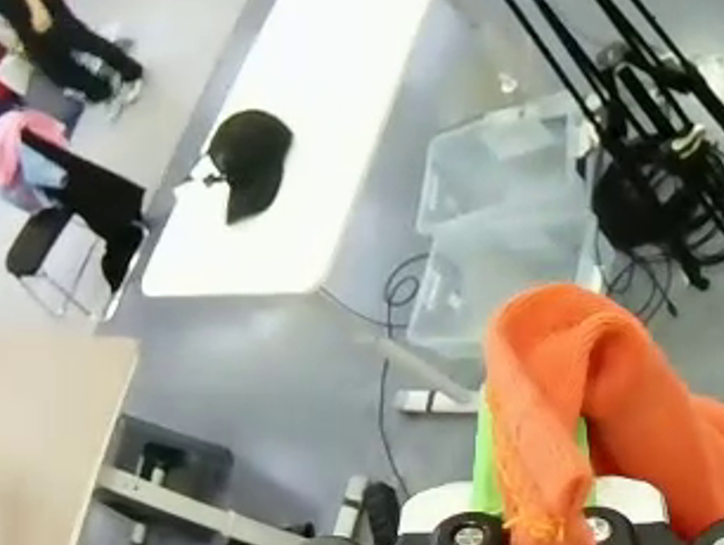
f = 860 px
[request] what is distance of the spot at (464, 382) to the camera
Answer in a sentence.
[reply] The camera is separated from the spot at (464, 382) by 2.39 metres.
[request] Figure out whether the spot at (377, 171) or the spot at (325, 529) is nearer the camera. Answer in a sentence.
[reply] The spot at (325, 529) and the spot at (377, 171) differ in depth, and the closer of them is the spot at (325, 529).
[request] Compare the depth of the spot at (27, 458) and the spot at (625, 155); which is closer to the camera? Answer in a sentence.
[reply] Comparing how far the spot at (27, 458) and the spot at (625, 155) are from the camera, the nearer is the spot at (625, 155).
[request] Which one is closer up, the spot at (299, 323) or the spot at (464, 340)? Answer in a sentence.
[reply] In the comparison between the spot at (299, 323) and the spot at (464, 340), the closer to the camera is the spot at (464, 340).
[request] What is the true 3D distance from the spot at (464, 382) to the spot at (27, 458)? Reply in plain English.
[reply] Straight-line distance, the spot at (464, 382) to the spot at (27, 458): 1.19 metres.
